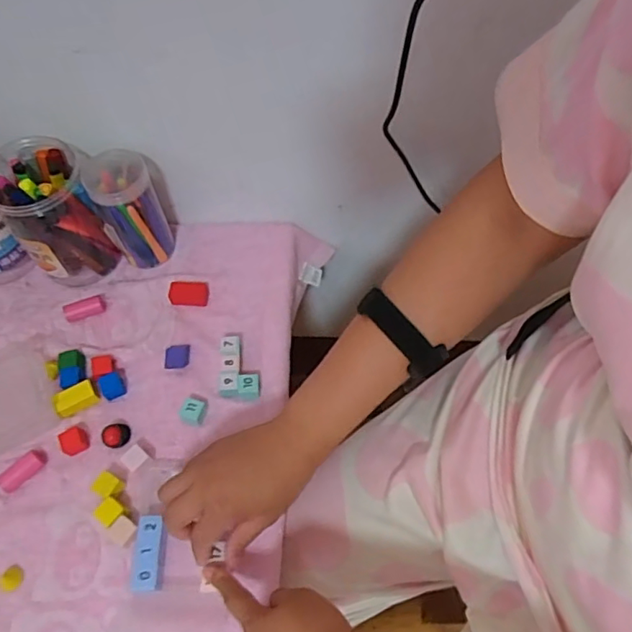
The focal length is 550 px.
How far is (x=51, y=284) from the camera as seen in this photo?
2.222ft

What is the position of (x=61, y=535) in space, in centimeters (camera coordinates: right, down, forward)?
(-24.6, 21.2, 53.0)

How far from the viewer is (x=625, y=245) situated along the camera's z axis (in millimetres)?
259

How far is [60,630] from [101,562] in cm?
6.2

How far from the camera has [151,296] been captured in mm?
661

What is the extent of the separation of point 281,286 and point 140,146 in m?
0.222

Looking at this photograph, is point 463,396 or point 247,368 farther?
point 247,368

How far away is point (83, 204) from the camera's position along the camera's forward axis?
605 millimetres

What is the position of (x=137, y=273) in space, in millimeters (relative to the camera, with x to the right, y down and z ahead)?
(-222, -52, 680)

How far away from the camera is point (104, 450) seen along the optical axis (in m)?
0.563

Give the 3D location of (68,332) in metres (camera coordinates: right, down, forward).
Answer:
(-0.289, 0.020, 0.642)

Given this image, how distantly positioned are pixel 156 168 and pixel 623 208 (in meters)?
0.514

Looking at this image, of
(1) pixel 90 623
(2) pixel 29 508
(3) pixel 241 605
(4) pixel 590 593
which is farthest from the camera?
(2) pixel 29 508

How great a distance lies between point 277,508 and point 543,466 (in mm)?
210

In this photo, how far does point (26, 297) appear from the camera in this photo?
0.675 metres

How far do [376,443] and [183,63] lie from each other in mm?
405

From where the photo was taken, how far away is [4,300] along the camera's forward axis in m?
0.673

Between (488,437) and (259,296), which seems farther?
(259,296)

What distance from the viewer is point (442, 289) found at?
0.409 meters

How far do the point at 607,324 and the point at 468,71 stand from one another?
0.283 m

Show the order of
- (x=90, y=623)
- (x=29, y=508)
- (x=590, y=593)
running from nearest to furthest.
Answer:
(x=590, y=593), (x=90, y=623), (x=29, y=508)

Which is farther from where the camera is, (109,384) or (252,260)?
(252,260)

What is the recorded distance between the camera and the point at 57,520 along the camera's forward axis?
536 mm
